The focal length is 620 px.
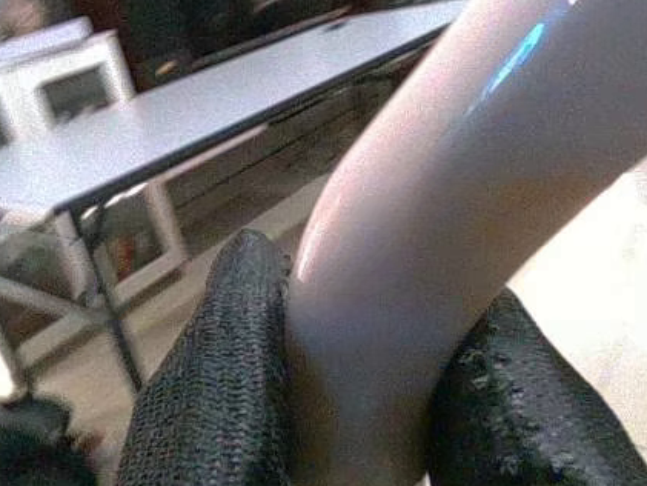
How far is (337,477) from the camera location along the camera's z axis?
0.078 meters

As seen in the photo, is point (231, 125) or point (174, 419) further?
point (231, 125)

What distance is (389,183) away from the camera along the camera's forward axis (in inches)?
2.56

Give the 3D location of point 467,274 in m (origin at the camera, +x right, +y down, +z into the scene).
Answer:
(0.015, 0.003, 0.066)

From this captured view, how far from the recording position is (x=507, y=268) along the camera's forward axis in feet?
0.222

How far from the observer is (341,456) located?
0.249ft

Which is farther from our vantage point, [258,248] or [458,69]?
[258,248]

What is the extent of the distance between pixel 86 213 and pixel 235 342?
0.907 meters

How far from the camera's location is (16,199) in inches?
35.75

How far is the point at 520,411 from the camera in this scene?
6.1cm

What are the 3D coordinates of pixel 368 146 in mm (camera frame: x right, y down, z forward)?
(5, -11, 69)

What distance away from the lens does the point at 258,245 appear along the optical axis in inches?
3.43

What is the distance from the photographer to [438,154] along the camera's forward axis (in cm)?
6.2

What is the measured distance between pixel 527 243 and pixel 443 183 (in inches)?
0.47

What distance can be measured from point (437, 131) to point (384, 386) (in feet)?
0.094

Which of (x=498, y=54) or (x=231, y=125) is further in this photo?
(x=231, y=125)

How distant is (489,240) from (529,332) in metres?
0.014

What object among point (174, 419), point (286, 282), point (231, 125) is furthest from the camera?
point (231, 125)

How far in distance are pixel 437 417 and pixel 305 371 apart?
0.051 ft

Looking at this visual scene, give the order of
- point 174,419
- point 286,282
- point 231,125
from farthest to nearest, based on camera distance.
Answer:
point 231,125, point 286,282, point 174,419

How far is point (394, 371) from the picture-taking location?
0.230 ft

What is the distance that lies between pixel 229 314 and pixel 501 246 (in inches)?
1.18

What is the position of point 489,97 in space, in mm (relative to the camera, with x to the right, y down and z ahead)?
(16, -14, 61)
